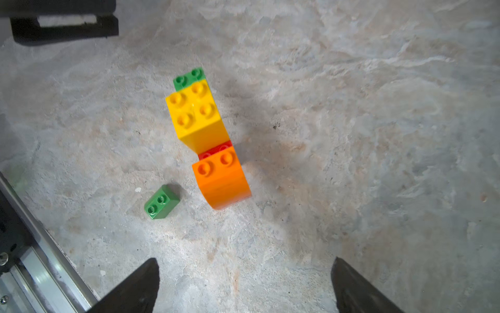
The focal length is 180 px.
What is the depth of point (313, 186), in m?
0.239
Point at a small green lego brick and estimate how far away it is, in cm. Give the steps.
Location: (160, 204)
Edges: (152, 195), (169, 212)
Apparent span = √((169 - 152)² + (212 - 195)²) = 24 px
Real span ≈ 3.1 cm
Distance = focal length · real span / apparent span = 180 · 3.1 / 24 = 23.2 cm
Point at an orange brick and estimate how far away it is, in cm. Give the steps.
Location: (221, 179)
Edges: (199, 188), (242, 170)
Apparent span = √((242 - 199)² + (188 - 170)²) = 47 px
Real span ≈ 3.2 cm
Distance = focal length · real span / apparent span = 180 · 3.2 / 47 = 12.3 cm
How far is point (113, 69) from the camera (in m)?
0.314
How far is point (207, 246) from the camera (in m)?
0.235
